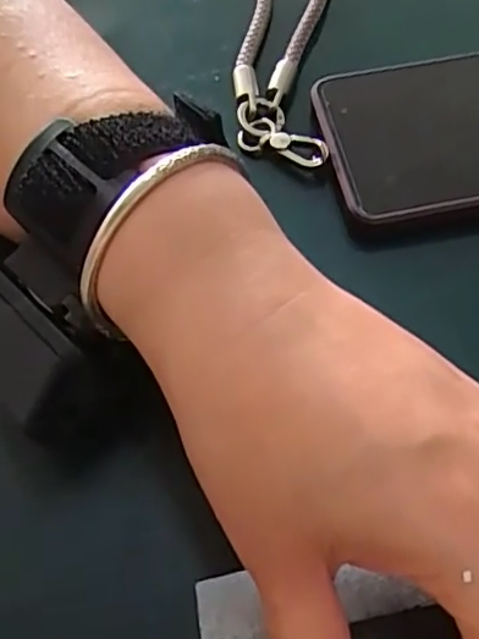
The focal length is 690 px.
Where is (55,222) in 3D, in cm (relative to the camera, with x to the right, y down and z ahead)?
(-4.9, -2.6, 18.5)

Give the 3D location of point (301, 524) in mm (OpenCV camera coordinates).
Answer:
(14, 47, 160)

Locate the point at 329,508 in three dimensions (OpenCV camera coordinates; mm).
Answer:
(20, 42, 156)

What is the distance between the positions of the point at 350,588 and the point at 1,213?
16.1 centimetres

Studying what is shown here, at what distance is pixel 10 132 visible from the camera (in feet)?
0.65

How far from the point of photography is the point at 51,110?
19.8 centimetres

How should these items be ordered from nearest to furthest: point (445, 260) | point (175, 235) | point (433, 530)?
point (433, 530)
point (175, 235)
point (445, 260)

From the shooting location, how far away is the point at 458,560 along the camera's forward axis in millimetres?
150

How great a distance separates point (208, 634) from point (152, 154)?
5.31 inches

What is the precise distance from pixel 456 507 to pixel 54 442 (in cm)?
12.6

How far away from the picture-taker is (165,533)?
0.34 metres

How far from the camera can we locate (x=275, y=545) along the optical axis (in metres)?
0.17

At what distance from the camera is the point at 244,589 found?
0.670 feet

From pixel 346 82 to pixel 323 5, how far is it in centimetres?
5.5

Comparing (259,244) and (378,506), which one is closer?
(378,506)

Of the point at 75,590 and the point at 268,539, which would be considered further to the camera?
the point at 75,590

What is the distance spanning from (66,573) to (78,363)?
7.07 inches

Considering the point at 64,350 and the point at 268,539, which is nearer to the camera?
the point at 268,539

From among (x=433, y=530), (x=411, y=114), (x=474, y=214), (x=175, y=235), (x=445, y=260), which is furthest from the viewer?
(x=445, y=260)

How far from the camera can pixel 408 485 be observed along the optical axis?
5.96 inches

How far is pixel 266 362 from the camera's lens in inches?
6.42

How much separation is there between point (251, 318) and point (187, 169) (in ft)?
0.15

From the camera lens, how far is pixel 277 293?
172mm
